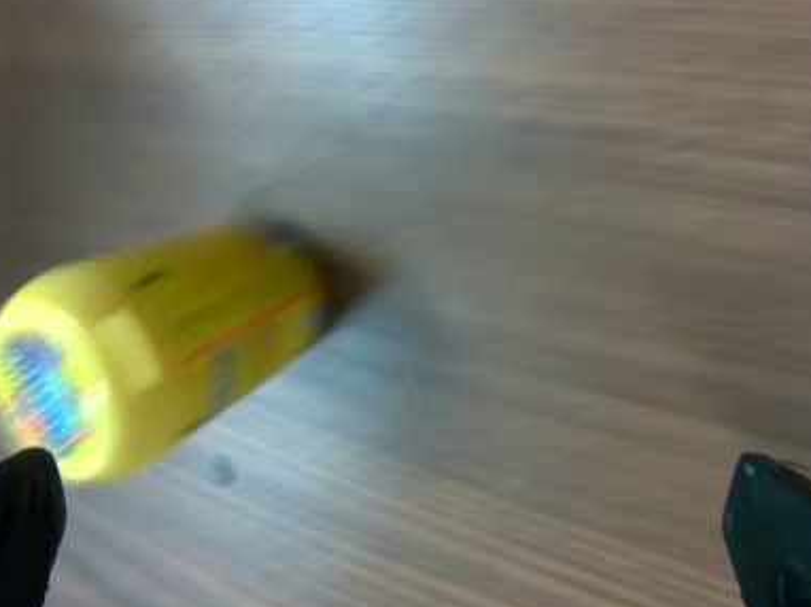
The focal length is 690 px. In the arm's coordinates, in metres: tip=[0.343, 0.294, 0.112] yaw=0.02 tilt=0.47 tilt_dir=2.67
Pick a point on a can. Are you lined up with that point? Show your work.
Can: at (139, 338)
Spot straight below the gripper: (566, 269)
Gap right in the image ≈ -0.090 m
Gap up in the image ≈ -0.009 m
Image right, in the arm's axes = (cos(yaw), sin(yaw)) = (cos(0.02), sin(0.02)) = (1.000, 0.020)
Image up, in the arm's axes = (-sin(yaw), cos(yaw)) = (-0.020, 1.000)
Move = gap right × image right + gap up × image up = -0.090 × (1.000, 0.020) + (-0.009) × (-0.020, 1.000) = (-0.090, -0.011) m
Target = tip + move = (0.343, 0.294) + (-0.090, -0.011) = (0.253, 0.283) m
Length of the move = √((-0.090)² + (-0.011)²) = 0.091 m
Lined up (within 0.02 m)? 0.091 ≥ 0.02, so no
